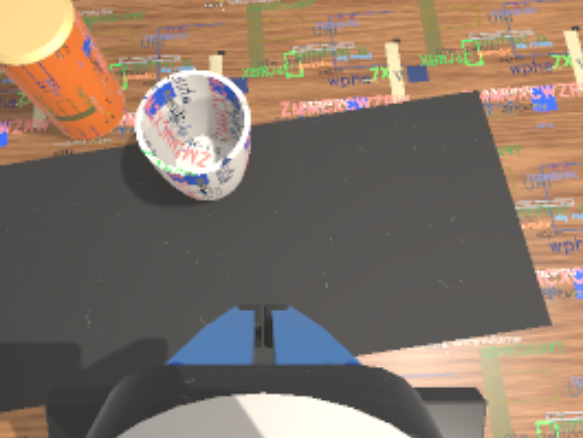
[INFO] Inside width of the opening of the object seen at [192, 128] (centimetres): 7.1
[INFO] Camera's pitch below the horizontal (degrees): 75
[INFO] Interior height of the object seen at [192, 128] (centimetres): 7.9
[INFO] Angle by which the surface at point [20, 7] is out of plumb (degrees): 90
